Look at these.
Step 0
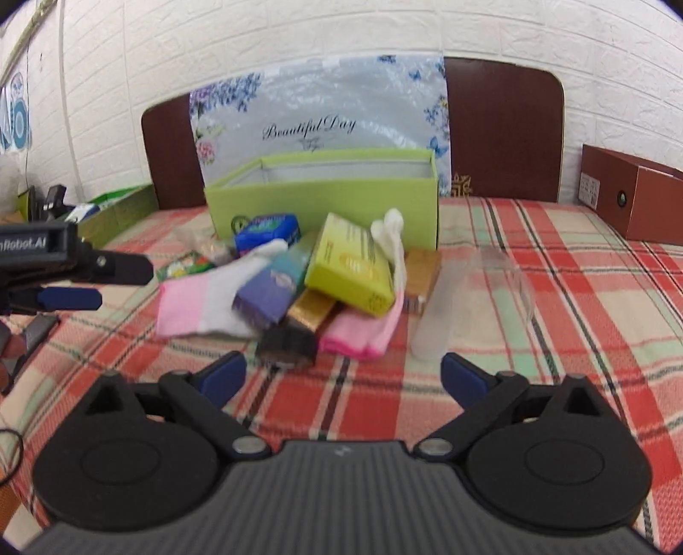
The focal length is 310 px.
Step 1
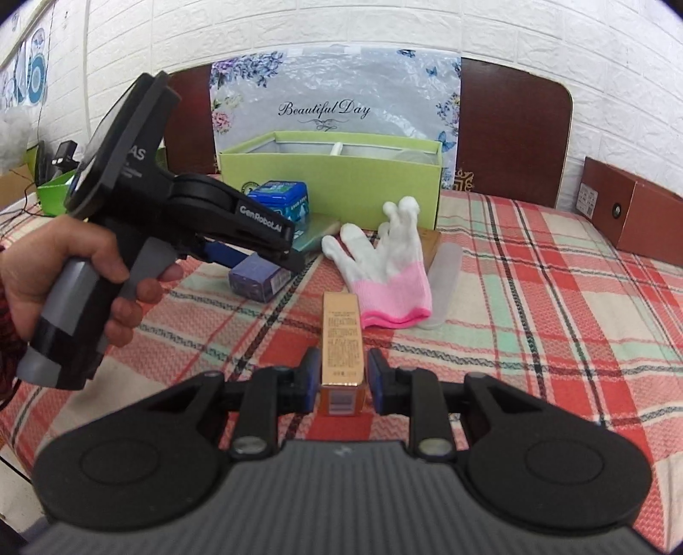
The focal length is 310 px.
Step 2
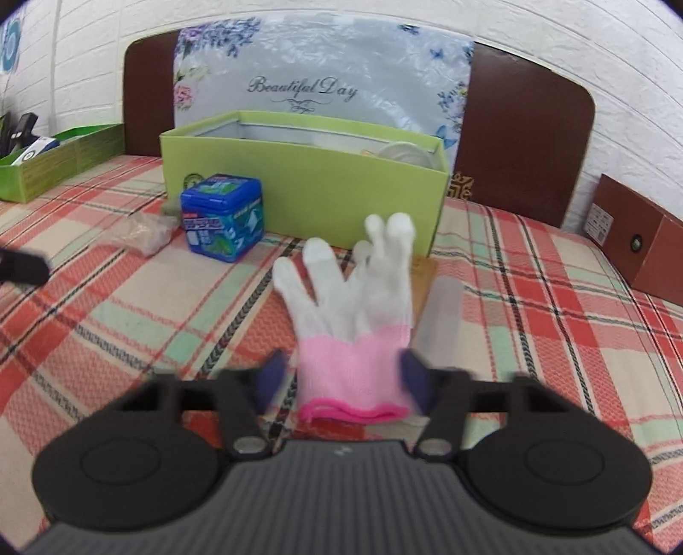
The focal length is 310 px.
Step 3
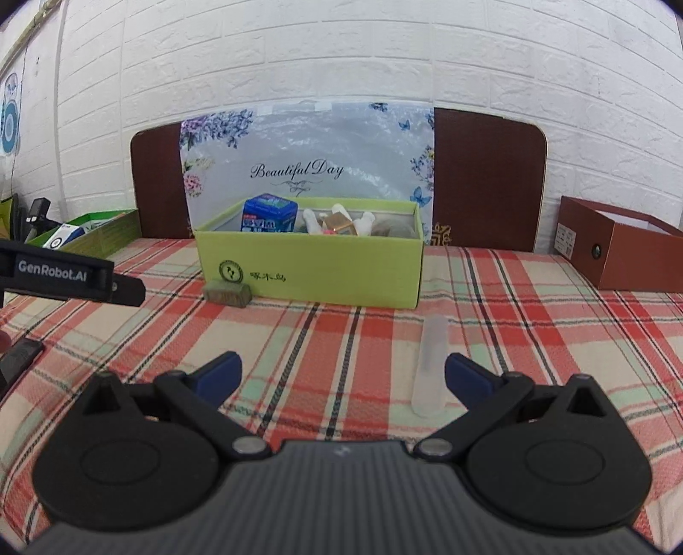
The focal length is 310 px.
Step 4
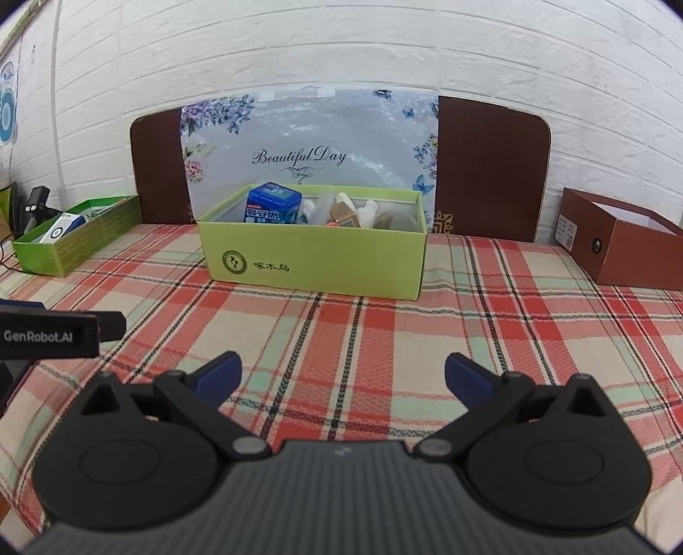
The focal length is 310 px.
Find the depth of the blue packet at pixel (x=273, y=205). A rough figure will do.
35 centimeters
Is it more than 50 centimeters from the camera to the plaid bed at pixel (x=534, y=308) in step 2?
Nope
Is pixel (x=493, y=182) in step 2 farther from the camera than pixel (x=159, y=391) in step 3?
Yep
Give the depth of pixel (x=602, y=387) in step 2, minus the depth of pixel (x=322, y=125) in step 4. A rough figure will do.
-32 centimeters
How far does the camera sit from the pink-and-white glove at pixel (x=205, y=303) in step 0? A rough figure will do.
26 centimeters
